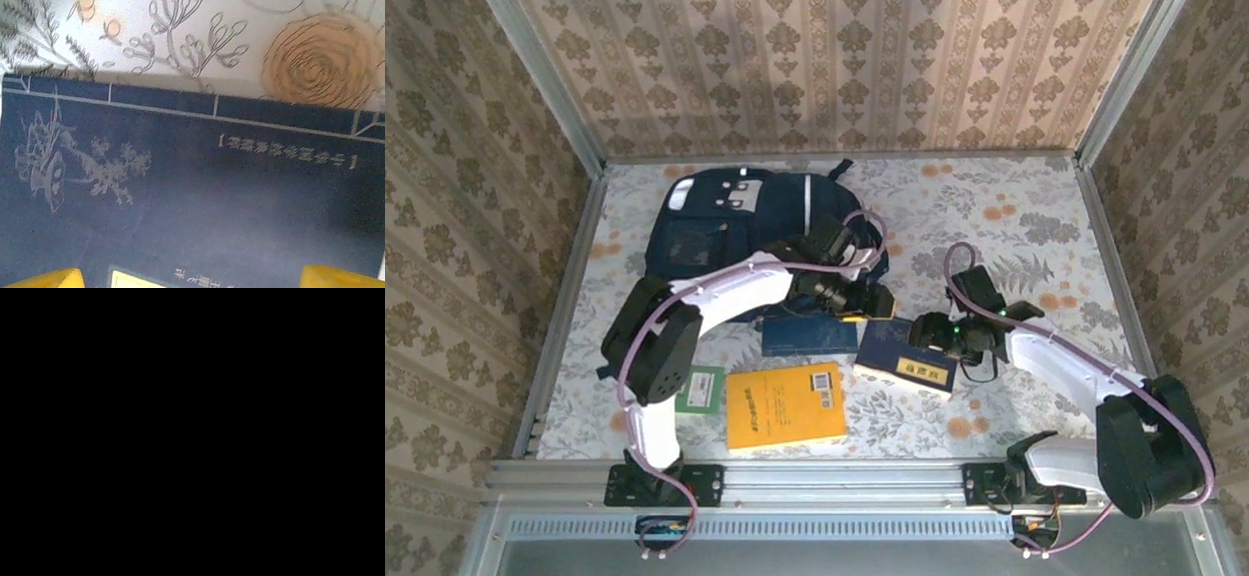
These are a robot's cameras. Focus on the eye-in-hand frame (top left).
Looking down the gripper's axis, how far ahead of the tips is the cover at pixel column 202, row 211?
[A] 15 mm
[B] 39 mm
[C] 24 mm
[B]

Measure the sideways offset of the cover at pixel column 202, row 211 from the jaws. A rough figure will do.
Right 5 mm

